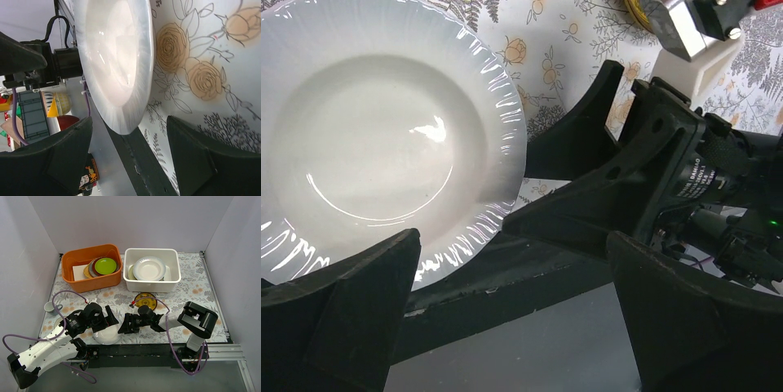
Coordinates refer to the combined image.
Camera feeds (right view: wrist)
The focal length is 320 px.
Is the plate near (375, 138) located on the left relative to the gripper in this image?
yes
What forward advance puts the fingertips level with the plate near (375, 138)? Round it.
0.08m from the fingertips.
